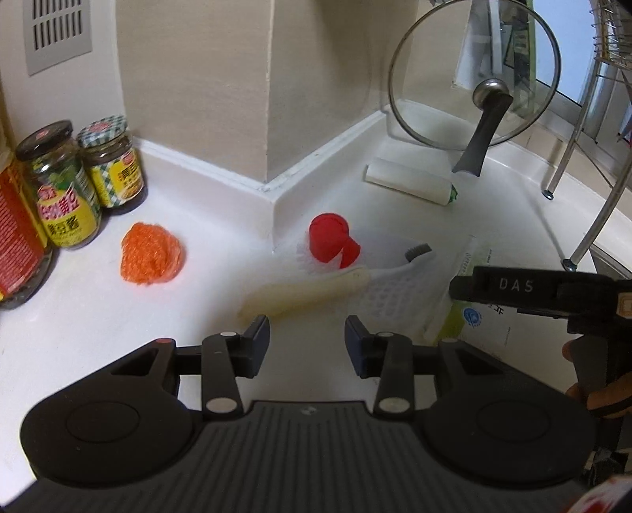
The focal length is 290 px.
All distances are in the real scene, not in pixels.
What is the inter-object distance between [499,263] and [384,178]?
0.576ft

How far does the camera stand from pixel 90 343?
0.174 m

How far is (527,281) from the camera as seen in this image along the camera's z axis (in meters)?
0.115

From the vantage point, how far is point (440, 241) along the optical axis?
0.300 m

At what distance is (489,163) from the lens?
0.490 m

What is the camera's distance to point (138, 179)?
0.924 feet

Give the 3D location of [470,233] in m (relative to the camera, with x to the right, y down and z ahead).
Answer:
(0.197, -0.020, 0.317)

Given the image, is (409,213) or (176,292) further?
(409,213)

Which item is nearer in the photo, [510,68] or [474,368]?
[474,368]

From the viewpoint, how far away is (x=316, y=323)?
8.49 inches

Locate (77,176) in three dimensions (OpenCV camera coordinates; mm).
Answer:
(-219, -69, 208)

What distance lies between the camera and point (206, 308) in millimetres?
215

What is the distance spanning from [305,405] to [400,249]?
21.6 centimetres

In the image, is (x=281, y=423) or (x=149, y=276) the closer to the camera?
(x=281, y=423)

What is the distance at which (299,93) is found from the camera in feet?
0.706

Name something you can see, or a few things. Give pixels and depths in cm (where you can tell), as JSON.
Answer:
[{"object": "orange net ball", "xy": [152, 259]}, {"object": "cream-coloured stick", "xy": [304, 296], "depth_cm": 22.2}, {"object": "red plastic cap", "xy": [330, 243], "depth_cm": 22.9}]

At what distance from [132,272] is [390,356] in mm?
201

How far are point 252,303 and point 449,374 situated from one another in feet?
0.536
